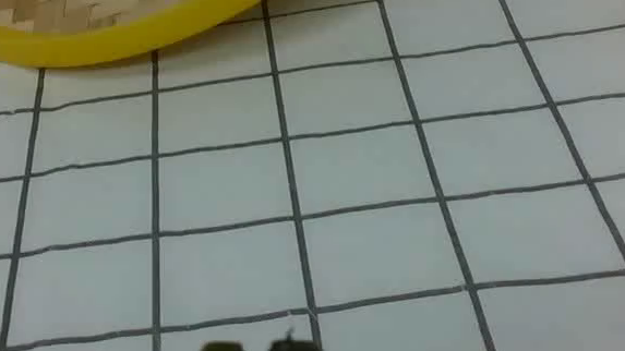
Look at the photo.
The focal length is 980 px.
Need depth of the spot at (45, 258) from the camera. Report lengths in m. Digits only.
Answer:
0.32
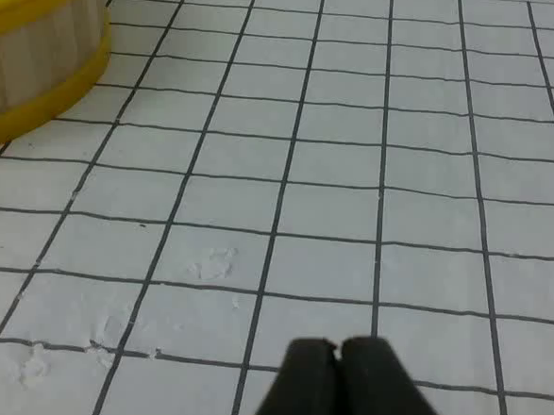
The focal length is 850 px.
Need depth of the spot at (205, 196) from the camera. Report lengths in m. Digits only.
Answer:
0.41
